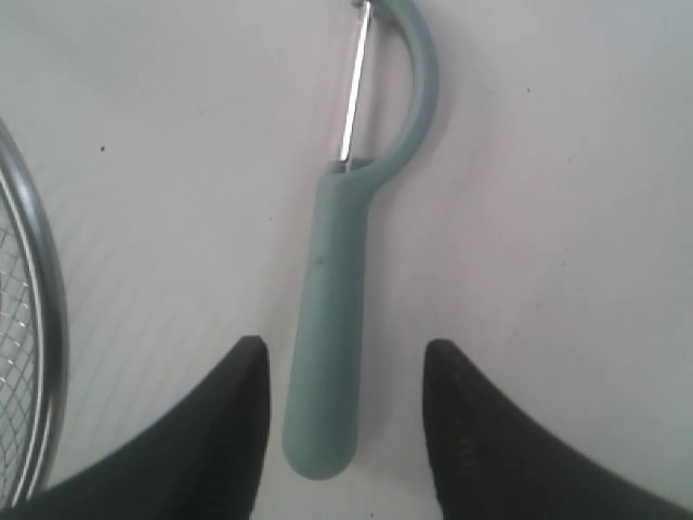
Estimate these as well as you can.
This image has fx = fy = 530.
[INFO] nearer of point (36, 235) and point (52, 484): point (36, 235)
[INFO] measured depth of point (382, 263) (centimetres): 18.0
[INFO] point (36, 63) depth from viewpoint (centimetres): 17.2
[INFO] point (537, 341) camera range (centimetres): 18.4
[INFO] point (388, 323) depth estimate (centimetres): 18.2
